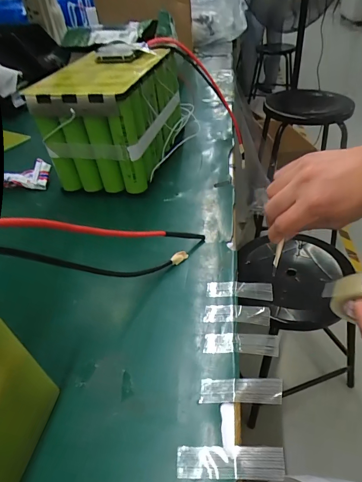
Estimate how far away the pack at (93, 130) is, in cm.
52.8
